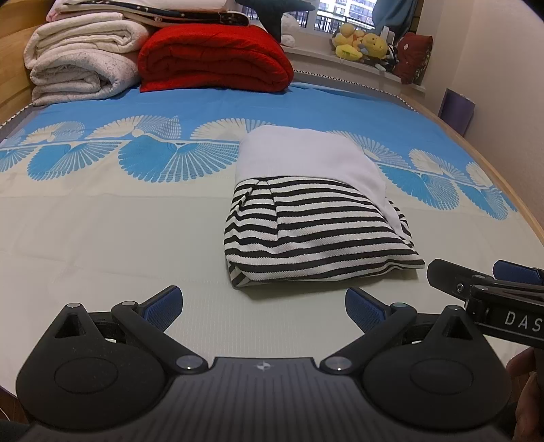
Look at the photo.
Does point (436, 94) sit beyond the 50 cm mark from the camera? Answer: Yes
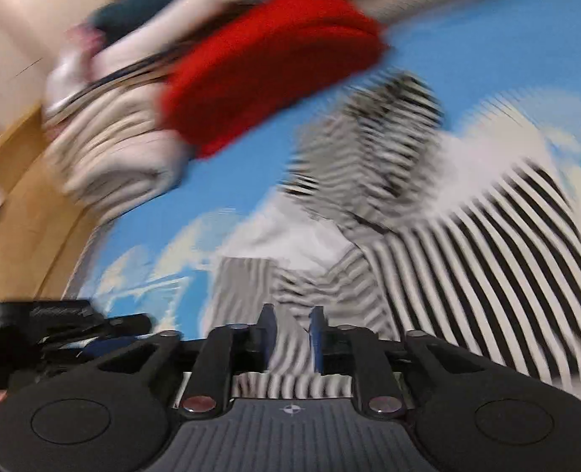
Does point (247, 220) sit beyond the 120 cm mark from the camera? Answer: No
